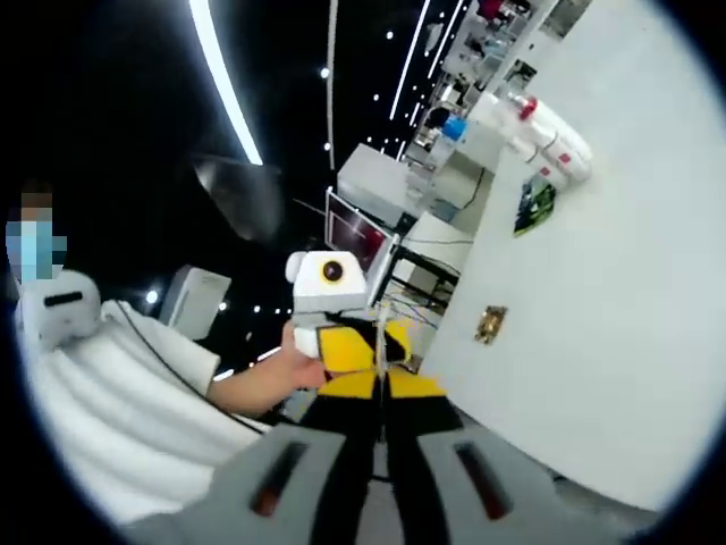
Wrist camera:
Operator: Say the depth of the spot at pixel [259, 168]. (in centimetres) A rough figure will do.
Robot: 52
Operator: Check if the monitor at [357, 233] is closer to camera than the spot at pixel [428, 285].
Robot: Yes
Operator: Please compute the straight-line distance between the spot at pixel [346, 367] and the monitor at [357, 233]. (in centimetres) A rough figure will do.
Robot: 63
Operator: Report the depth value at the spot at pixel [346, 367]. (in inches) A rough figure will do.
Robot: 5
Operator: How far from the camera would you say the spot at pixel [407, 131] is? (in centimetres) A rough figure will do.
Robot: 514
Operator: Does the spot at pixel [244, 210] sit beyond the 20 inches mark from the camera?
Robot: Yes
